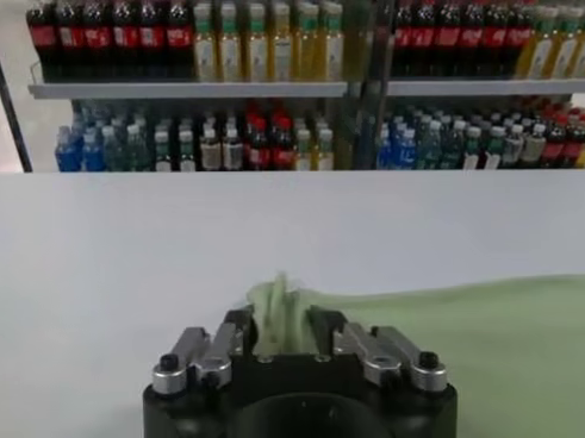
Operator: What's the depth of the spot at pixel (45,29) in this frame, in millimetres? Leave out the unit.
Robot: 893
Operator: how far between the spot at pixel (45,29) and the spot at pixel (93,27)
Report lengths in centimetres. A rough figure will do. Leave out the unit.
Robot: 11
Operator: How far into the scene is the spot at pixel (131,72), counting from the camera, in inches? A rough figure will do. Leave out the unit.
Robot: 39
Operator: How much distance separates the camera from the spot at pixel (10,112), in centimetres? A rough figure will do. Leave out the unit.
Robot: 96
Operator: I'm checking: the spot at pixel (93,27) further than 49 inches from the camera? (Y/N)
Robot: N
